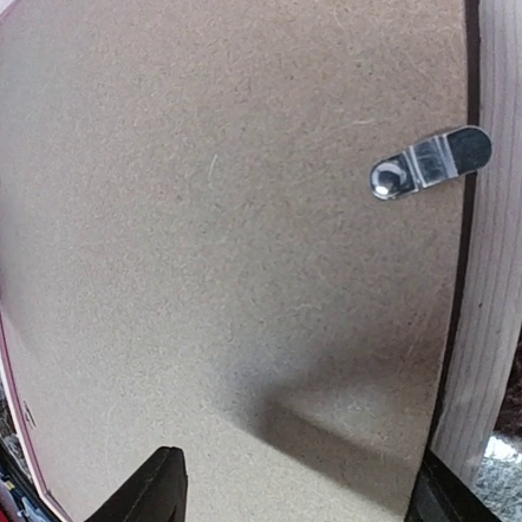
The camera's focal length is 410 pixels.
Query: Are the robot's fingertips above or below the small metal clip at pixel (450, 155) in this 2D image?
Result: Below
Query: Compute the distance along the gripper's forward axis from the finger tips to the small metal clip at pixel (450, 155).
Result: Roughly 0.023 m
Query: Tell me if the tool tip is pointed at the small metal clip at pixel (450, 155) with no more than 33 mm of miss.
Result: No
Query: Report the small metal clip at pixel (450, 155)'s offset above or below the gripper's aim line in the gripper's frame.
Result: Up by 0.073 m
